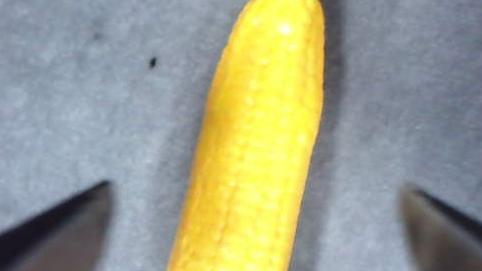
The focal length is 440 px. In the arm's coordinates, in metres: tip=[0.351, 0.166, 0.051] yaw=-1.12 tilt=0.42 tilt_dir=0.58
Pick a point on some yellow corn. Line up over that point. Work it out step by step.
Yellow corn: at (228, 270)
Spot straight below the gripper: (266, 188)
Error right in the image ≈ -0.012 m
Error up in the image ≈ -0.024 m
Image right, in the arm's axes = (cos(yaw), sin(yaw)) = (cos(-1.12), sin(-1.12)) = (0.436, -0.900)
Image up, in the arm's axes = (-sin(yaw), cos(yaw)) = (0.900, 0.436)
Move = error right × image right + error up × image up = -0.012 × (0.436, -0.900) + (-0.024) × (0.900, 0.436) = (-0.027, 0.000) m
Goal = tip + move = (0.351, 0.166) + (-0.027, 0.000) = (0.324, 0.166) m
Length of the move = √((-0.027)² + 0.000²) = 0.027 m
Lined up before the move (within 0.02 m)? 0.027 ≥ 0.02, so no
